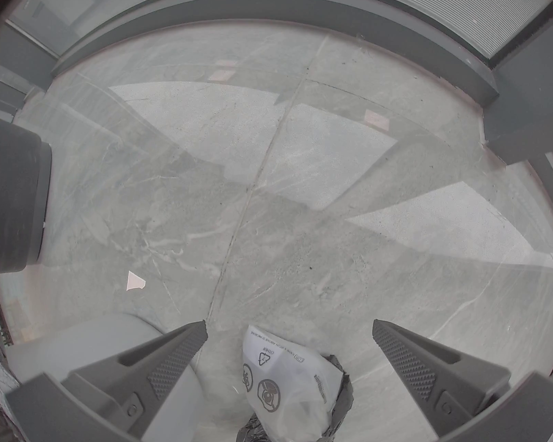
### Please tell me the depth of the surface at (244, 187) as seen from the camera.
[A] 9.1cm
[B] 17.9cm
B

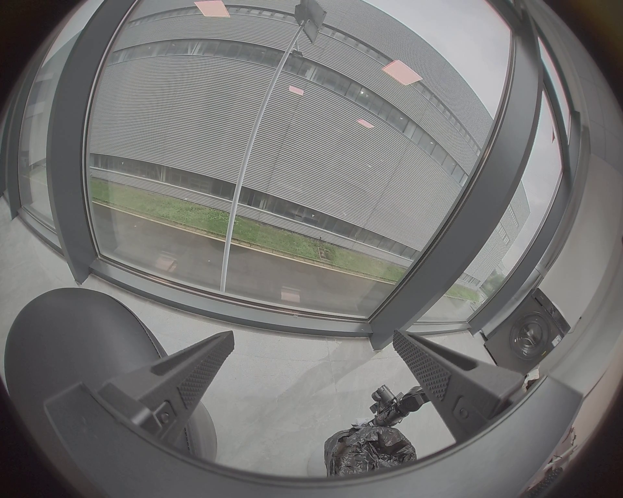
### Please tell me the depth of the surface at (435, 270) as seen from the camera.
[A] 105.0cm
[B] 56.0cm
B

